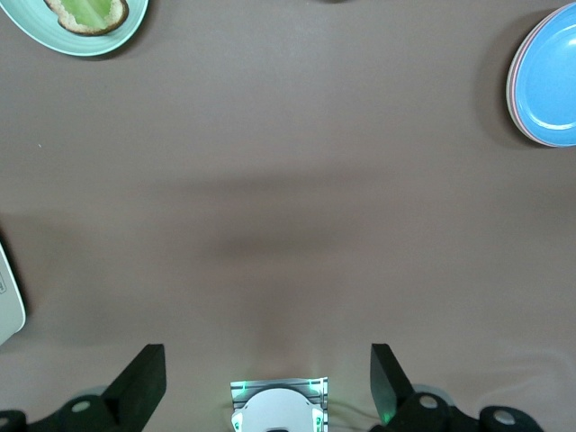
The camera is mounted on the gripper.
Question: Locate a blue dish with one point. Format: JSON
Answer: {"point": [552, 77]}

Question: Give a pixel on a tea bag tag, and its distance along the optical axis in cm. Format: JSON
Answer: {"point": null, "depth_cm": null}

